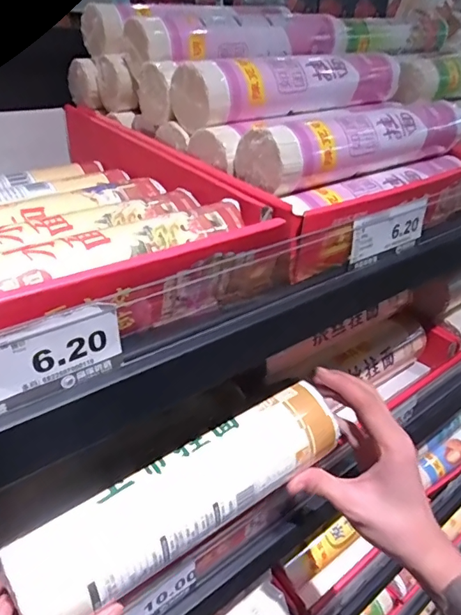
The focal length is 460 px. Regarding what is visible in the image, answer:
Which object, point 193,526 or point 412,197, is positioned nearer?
point 193,526

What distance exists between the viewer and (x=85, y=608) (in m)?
0.25

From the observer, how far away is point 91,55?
17.51 inches

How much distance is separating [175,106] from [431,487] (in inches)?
26.15

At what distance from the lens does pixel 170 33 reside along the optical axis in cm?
38.7

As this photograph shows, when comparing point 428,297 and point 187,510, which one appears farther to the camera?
point 428,297

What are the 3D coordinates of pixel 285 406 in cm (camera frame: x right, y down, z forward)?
(4.2, 7.6, 35.0)

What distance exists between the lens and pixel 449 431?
740mm

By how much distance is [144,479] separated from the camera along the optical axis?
0.29 m

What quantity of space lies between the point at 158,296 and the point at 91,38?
322 mm

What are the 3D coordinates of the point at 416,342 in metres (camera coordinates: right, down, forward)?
(0.231, 0.043, 0.566)

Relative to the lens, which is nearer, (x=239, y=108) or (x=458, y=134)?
(x=239, y=108)

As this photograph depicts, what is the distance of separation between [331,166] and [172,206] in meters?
0.12

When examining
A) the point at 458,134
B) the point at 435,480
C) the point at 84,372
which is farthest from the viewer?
the point at 435,480

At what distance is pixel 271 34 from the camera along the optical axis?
44.8 cm

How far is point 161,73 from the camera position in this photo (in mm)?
361

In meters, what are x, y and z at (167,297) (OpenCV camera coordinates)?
(-0.035, -0.006, 0.255)

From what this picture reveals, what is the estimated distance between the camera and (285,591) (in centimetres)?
55.9

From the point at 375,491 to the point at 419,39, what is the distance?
23.12 inches

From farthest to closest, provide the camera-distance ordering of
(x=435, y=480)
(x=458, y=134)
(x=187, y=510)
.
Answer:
1. (x=435, y=480)
2. (x=458, y=134)
3. (x=187, y=510)

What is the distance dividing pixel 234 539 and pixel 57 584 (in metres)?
0.16

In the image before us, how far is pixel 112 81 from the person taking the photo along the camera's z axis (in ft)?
1.37

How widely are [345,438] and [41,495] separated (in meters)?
0.26
